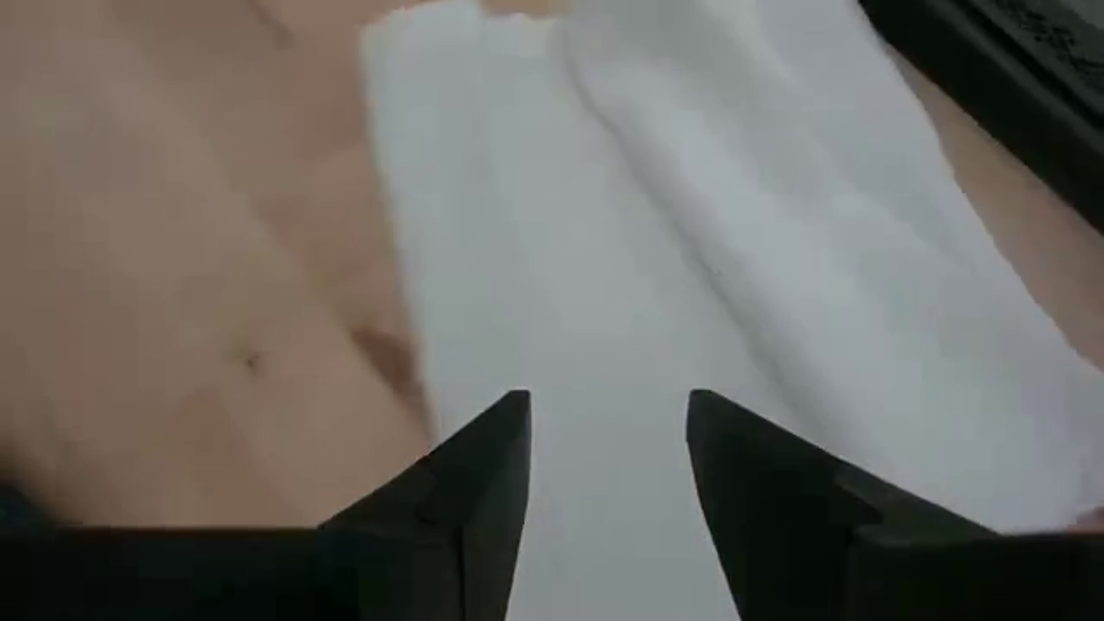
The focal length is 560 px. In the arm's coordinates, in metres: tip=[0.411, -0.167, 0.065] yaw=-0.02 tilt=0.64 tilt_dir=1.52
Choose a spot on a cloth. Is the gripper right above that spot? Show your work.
Cloth: at (683, 216)
Going straight down, the gripper lands at: (581, 432)
Error right in the picture ≈ 0.037 m
Error up in the picture ≈ 0.074 m
Picture right, in the arm's axes = (cos(yaw), sin(yaw)) = (cos(-0.02), sin(-0.02)) = (1.000, -0.020)
Picture up, in the arm's axes = (-sin(yaw), cos(yaw)) = (0.020, 1.000)
Move = error right × picture right + error up × picture up = 0.037 × (1.000, -0.020) + 0.074 × (0.020, 1.000) = (0.038, 0.073) m
Target = tip + move = (0.411, -0.167) + (0.038, 0.073) = (0.449, -0.094) m
Length of the move = √(0.038² + 0.073²) = 0.082 m
Lined up (within 0.02 m)? 0.082 ≥ 0.02, so no
